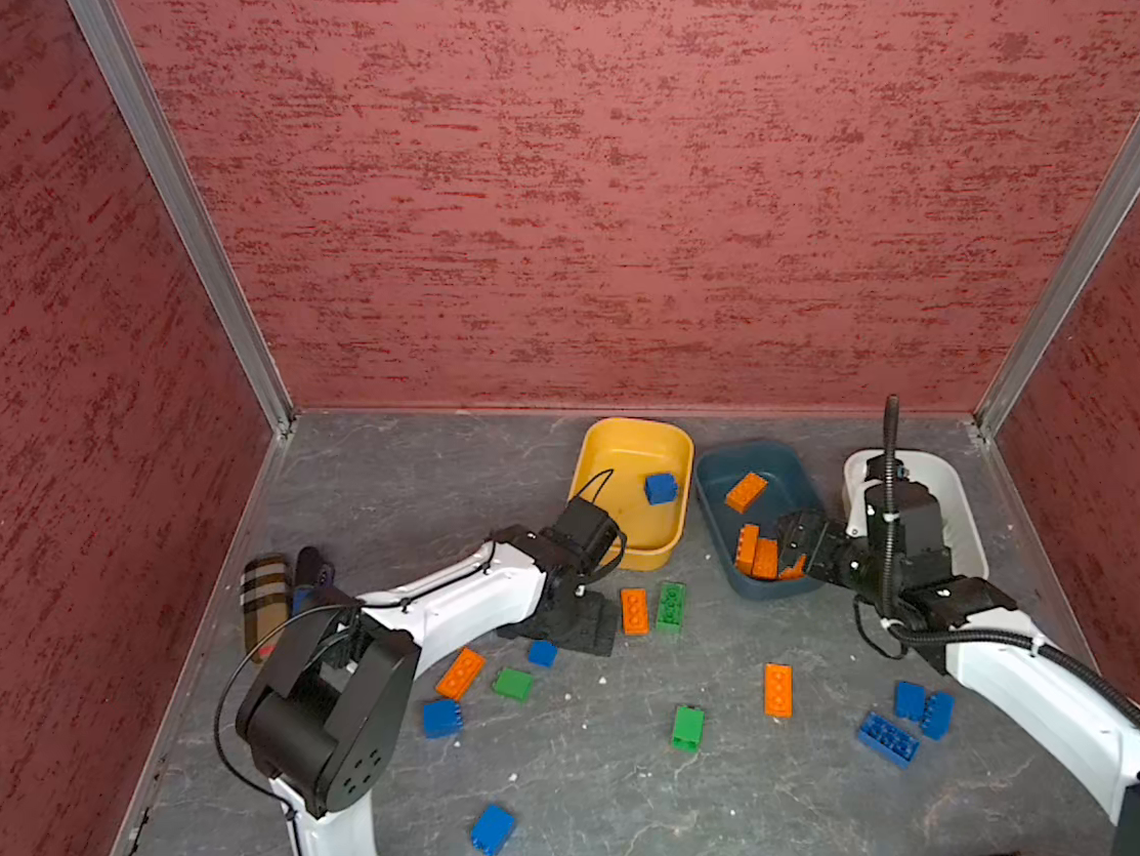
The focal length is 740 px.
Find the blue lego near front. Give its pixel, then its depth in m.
(493, 825), 0.833 m
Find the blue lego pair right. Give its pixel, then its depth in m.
(933, 711), 0.897 m
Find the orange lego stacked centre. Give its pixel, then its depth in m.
(749, 533), 1.048 m
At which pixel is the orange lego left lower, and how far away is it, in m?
(462, 674), 0.939 m
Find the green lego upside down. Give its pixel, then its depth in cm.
(673, 596), 100.3 cm
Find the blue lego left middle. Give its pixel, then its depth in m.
(441, 718), 0.889 m
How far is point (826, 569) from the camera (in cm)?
79.1
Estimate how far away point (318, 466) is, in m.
1.171
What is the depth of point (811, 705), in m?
0.927
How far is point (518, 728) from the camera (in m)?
0.903
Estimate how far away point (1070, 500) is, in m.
1.070
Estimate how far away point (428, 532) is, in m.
1.087
